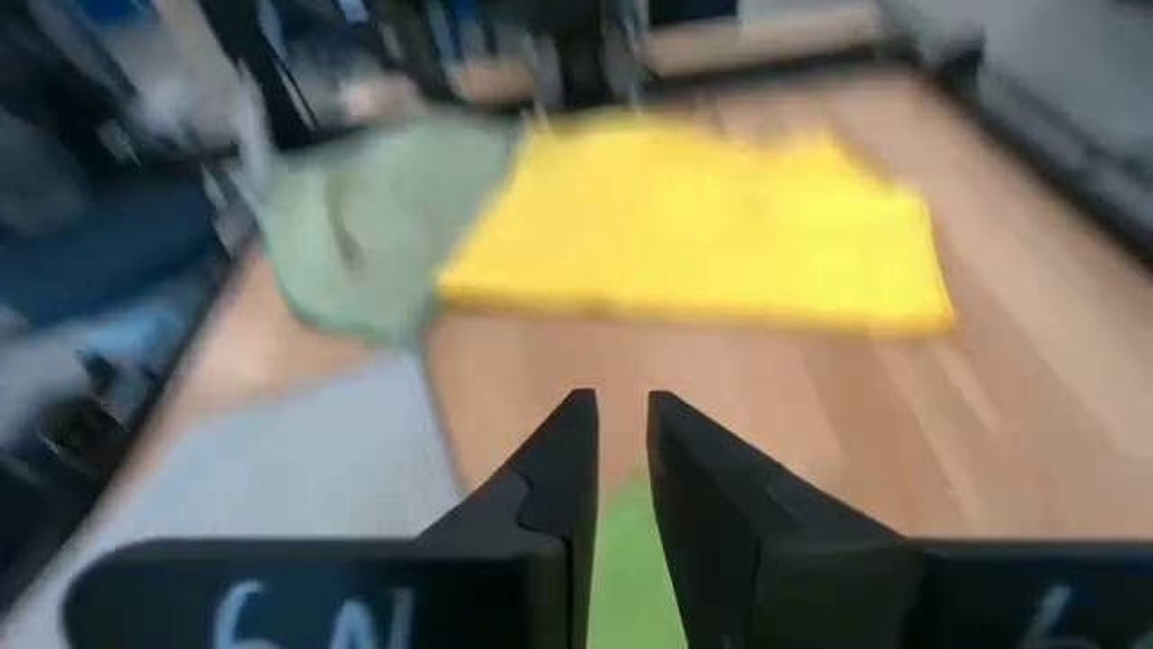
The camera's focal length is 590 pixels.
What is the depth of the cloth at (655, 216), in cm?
49.8
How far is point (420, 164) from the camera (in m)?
0.618
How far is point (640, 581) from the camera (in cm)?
29.4
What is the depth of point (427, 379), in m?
0.417
